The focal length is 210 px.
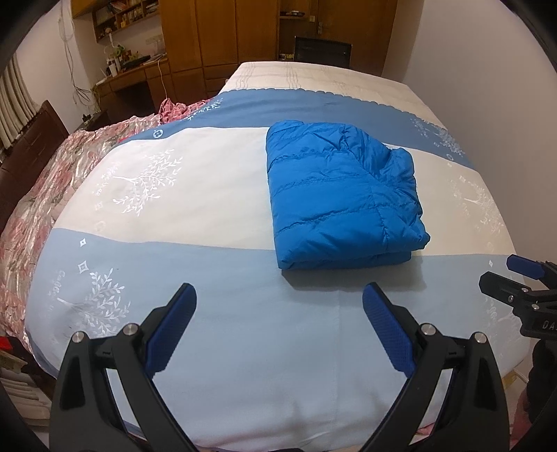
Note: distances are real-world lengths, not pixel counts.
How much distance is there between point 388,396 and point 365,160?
14.41 inches

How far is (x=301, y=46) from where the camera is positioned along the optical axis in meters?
1.23

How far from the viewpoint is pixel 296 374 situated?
232 mm

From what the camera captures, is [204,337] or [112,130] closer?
[204,337]

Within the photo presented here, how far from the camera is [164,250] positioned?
329 millimetres

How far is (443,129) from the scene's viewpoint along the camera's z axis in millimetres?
664

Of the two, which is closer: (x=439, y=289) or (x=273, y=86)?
(x=439, y=289)

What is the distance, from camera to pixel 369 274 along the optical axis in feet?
1.02

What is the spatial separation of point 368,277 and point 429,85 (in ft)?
6.83

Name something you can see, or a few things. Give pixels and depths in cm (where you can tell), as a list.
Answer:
- folded blue jacket (339,198): 27.8 cm
- bed (216,194): 39.6 cm
- pink floral quilt (38,194)

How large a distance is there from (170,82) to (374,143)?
2.46 meters

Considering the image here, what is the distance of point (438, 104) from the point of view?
1209mm

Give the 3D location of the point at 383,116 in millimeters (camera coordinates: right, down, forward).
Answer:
(373, -413, 629)

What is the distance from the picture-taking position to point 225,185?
41.1 cm

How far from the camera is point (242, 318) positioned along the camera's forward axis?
0.897ft

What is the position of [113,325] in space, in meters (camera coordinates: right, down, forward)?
(-0.276, 0.157, 0.248)

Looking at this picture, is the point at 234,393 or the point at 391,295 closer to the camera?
the point at 234,393

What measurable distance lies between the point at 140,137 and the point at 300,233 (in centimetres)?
62.9
